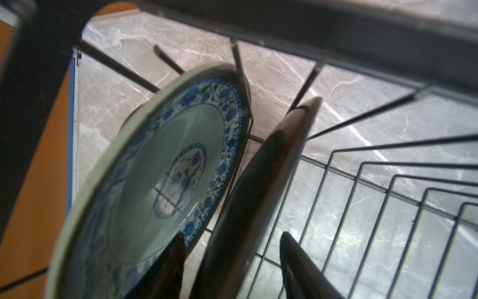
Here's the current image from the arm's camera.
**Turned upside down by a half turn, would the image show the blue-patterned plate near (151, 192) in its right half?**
yes

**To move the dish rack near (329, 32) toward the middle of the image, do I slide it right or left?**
left

